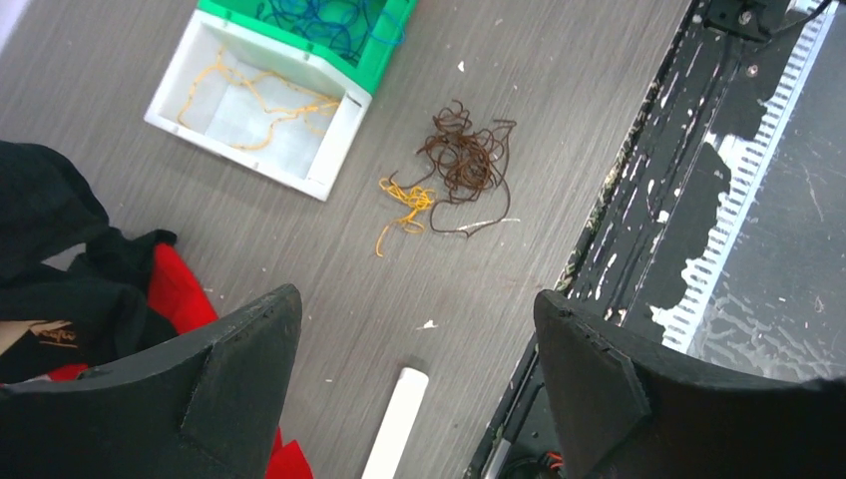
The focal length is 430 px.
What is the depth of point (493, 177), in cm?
45.6
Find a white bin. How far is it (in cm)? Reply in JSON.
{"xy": [224, 120], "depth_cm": 48.3}
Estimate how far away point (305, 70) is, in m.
0.419
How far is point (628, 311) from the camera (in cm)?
43.4
